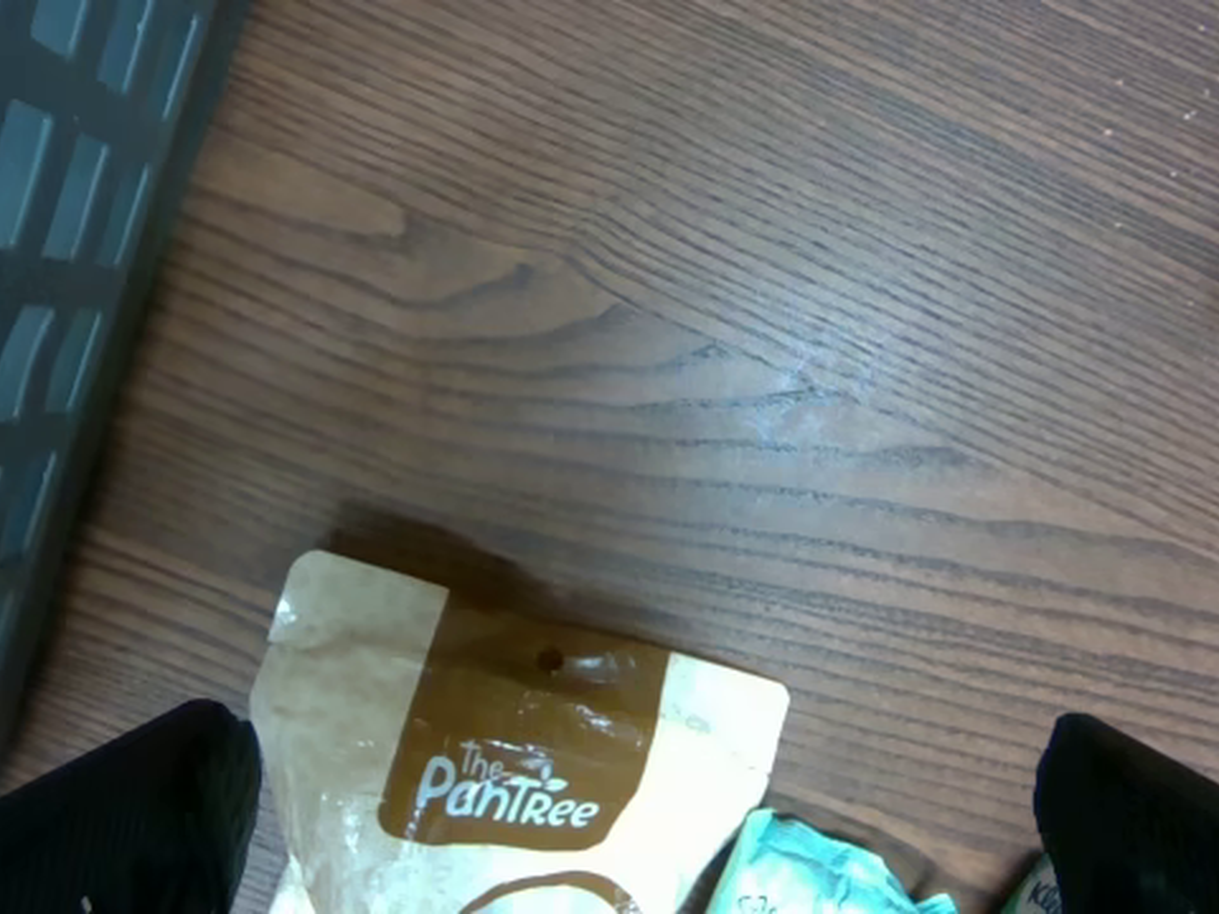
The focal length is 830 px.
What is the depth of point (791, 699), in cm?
26.5
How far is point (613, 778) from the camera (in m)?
0.24
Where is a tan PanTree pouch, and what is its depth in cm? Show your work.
Position in the image: (519, 760)
Edges: (253, 718), (717, 850)
Apparent size = sqrt((717 - 253)^2 + (850 - 718)^2) = 482 px
Physical size ≈ 14.1 cm
Distance = focal length * physical size / apparent size = 830 * 14.1 / 482 = 24.3 cm
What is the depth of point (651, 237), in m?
0.25
